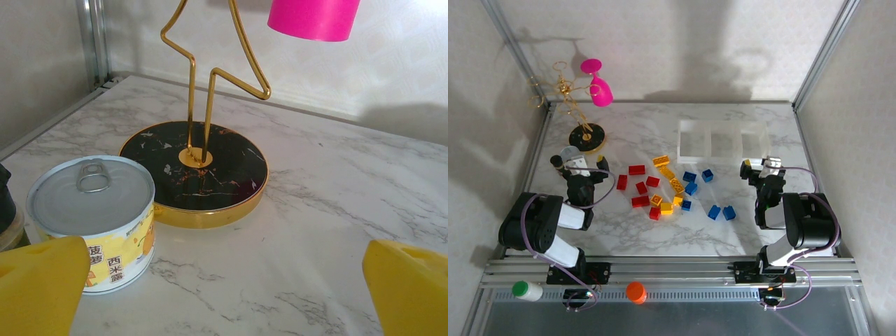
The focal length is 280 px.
> How much should the hand move in the plane normal to the approach direction to point right at the pink goblet near (311, 18)?
3.0 inches right and 2.7 inches up, roughly.
> Let me know the depth of the pink goblet near (311, 18).
9.7 inches from the camera.
